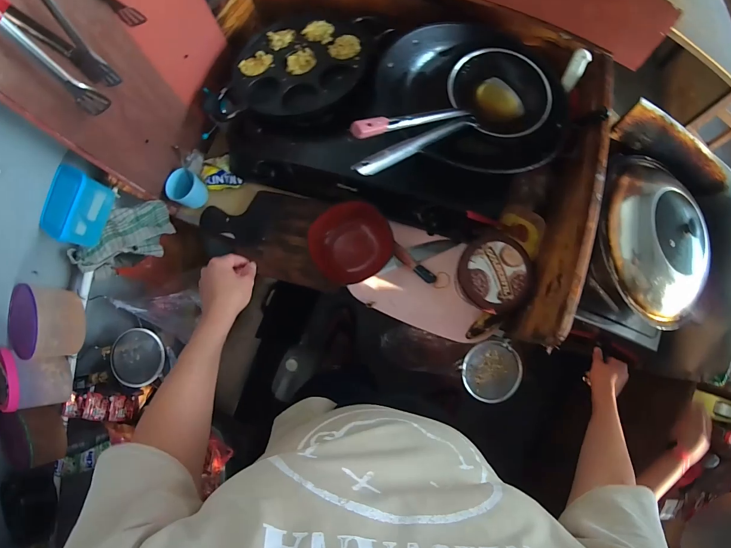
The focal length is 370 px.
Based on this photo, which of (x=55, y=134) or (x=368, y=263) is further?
(x=368, y=263)

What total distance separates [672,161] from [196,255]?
120.1 cm

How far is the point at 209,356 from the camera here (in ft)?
1.501

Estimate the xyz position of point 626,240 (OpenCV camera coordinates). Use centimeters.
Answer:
(44.6, -5.7, 51.3)

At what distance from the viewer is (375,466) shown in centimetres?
30.9

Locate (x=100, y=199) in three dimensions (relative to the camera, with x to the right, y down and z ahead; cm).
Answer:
(-50.1, -14.0, 55.2)

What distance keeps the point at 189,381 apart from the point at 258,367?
0.871 meters

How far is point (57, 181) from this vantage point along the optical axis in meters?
0.489

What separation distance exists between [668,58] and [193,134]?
2091 millimetres

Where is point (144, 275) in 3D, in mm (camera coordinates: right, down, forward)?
(-526, 3, 764)

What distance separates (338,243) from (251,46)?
0.465 m

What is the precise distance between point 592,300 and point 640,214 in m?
0.208

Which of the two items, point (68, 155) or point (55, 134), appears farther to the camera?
point (68, 155)

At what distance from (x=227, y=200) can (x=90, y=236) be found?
1.031ft

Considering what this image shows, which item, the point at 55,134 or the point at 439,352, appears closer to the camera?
the point at 55,134

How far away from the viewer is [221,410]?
124.7cm

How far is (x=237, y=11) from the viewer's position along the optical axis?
2.165 ft

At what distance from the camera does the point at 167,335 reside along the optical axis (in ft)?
2.992

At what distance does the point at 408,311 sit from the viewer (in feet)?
2.353

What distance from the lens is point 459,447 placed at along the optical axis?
0.390 meters

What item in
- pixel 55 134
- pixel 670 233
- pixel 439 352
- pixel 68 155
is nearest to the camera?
pixel 55 134

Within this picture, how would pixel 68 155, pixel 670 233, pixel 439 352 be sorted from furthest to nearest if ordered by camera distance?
1. pixel 439 352
2. pixel 68 155
3. pixel 670 233

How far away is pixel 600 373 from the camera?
1.864 ft
